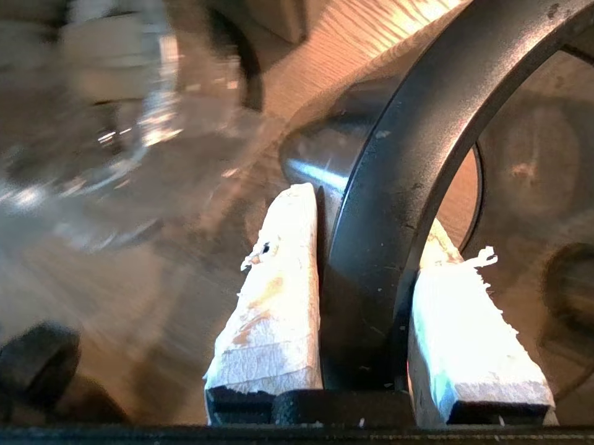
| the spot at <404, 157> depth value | 9.5 cm |
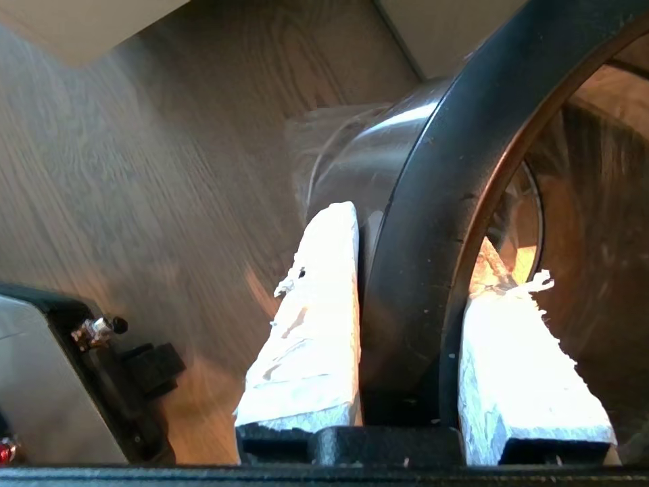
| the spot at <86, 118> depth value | 80.6 cm |
